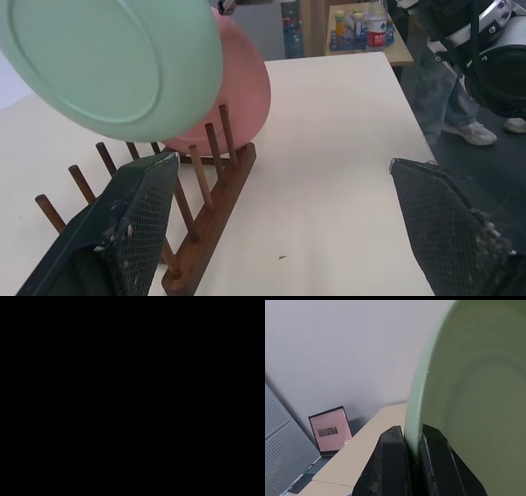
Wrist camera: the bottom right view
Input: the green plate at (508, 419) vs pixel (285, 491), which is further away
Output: pixel (285, 491)
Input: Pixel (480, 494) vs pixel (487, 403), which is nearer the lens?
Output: pixel (480, 494)
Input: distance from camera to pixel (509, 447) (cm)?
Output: about 15.3 centimeters
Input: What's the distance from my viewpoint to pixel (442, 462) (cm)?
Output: about 7.1 centimeters
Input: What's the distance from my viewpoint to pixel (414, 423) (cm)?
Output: about 8.2 centimeters
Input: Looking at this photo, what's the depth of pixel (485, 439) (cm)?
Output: about 13.9 centimeters
